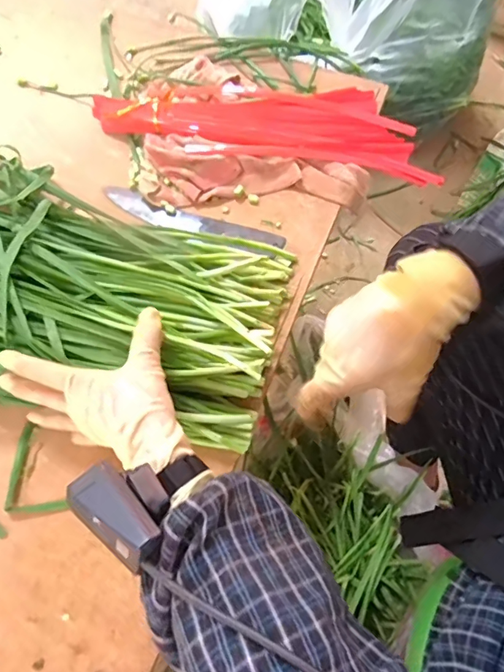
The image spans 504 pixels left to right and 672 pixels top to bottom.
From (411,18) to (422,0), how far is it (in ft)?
0.14

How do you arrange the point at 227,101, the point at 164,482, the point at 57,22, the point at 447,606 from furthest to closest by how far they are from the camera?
the point at 57,22 → the point at 227,101 → the point at 447,606 → the point at 164,482

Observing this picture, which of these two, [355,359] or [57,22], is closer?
[355,359]

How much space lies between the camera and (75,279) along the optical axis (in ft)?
1.45

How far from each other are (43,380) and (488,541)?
0.39 meters

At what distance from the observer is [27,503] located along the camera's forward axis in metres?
0.45

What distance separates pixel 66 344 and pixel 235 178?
0.27 meters

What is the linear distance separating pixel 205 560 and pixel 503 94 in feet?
3.94

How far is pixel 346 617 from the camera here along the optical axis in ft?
0.99

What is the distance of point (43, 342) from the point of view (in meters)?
0.42

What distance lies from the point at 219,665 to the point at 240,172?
1.547ft

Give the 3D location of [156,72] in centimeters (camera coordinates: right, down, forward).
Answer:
(-12.3, -34.2, 61.7)

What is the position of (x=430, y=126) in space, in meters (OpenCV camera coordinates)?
(0.368, -0.434, 0.961)

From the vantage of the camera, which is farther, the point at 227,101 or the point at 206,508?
the point at 227,101

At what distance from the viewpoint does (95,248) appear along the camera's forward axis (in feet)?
1.56

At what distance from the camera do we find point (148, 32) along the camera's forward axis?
63.9 centimetres

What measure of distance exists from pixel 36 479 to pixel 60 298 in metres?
0.17

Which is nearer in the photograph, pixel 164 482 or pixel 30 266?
pixel 164 482

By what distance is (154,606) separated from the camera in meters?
0.29

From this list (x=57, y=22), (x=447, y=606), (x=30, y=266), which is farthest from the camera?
(x=57, y=22)

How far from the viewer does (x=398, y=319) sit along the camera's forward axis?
30.1 cm

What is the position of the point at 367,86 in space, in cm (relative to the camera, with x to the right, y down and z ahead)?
(15.1, -32.5, 61.0)

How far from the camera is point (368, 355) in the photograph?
31.7cm
